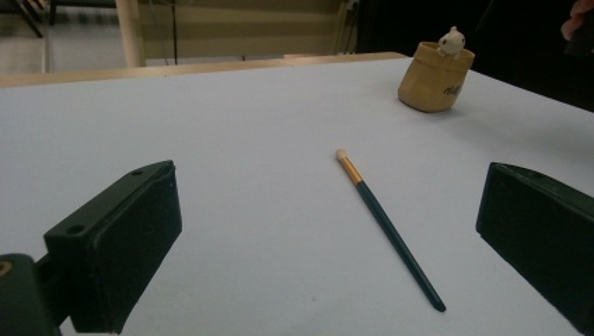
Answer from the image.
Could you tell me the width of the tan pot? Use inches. 2.8 inches.
